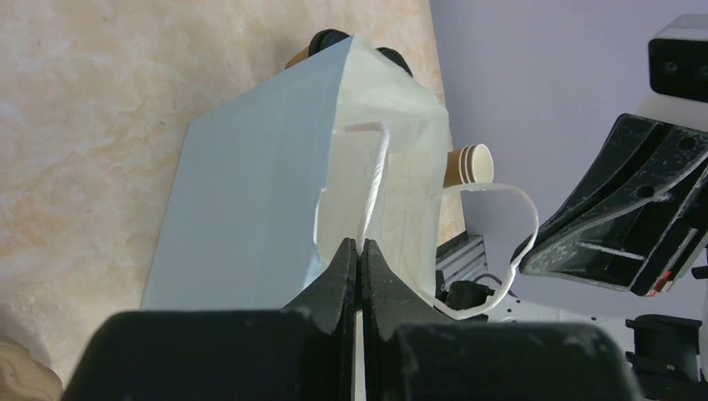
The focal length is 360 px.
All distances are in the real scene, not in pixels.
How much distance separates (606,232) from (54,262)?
43.6 cm

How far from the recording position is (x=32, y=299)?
1.005ft

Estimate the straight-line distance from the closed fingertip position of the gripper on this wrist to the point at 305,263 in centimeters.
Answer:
5.9

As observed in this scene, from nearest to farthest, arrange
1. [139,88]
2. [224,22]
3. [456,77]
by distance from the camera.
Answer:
[139,88] < [224,22] < [456,77]

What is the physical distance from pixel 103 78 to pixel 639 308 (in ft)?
3.151

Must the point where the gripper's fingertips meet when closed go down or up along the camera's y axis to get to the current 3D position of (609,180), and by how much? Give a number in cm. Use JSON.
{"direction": "up", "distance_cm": 3.2}

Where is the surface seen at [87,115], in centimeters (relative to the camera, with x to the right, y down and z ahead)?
(-26.0, -8.1, 34.0)

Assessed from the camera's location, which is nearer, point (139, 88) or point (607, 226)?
point (607, 226)

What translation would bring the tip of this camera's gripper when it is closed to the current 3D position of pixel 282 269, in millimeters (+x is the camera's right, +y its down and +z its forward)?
(-45, 21, 62)

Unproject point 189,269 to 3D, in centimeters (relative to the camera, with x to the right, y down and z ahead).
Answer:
(-14.3, 5.8, 30.2)

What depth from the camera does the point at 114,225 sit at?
1.156ft

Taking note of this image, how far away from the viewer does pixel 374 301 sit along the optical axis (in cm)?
8.4

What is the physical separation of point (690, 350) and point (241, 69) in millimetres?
664

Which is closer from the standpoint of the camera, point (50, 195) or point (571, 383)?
point (571, 383)

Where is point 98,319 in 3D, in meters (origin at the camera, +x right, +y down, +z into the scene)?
(-0.248, 0.113, 0.338)

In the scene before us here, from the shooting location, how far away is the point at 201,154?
0.345m

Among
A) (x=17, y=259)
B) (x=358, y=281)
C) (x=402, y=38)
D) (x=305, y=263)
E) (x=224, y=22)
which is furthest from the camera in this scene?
(x=402, y=38)

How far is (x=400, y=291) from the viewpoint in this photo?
3.54 inches

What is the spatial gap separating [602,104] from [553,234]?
633 millimetres

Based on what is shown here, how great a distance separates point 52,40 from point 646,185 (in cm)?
48.0

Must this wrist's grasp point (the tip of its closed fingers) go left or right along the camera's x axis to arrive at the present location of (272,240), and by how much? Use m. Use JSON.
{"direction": "left", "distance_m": 0.054}

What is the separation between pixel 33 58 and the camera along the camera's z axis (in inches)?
12.41

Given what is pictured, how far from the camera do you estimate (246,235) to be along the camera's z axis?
24.8cm

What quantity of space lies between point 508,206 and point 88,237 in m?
0.805

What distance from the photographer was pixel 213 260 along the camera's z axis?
0.276 metres

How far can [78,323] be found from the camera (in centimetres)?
32.8

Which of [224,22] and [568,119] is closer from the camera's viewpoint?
[224,22]
